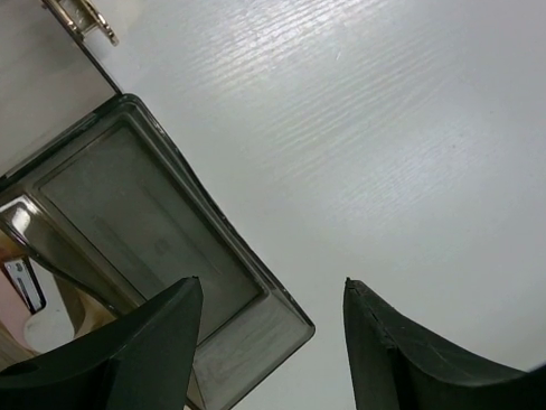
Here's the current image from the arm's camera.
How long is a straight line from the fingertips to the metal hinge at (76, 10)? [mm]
About 154mm
